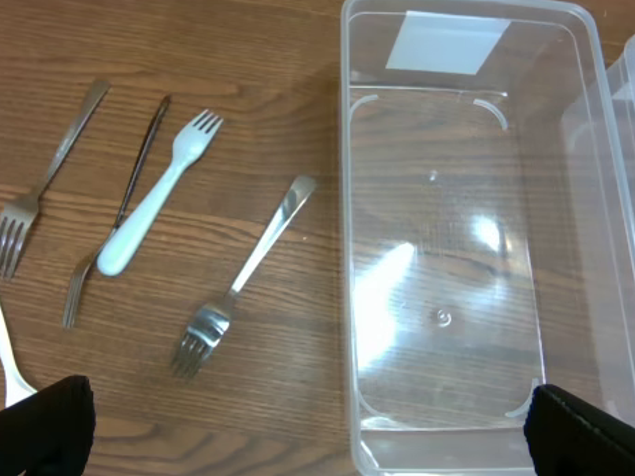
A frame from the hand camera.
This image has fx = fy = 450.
> Next, the distance between the white plastic fork at (154,192) and the spot at pixel (36,58). No need to be exact.
17 cm
> Tell me the distance between the camera and the white plastic fork at (154,192). No need to be exact.
36 cm
> Tell me the distance between the camera and the spot at pixel (372,221). No need to be exact.
37 cm
> How far apart are the spot at pixel (388,403) and the spot at pixel (270,395) in real space, point to point? No need to be exact.
9 cm
> I want to know how far the spot at pixel (552,318) is from the camera. No need to be exact.
36 cm
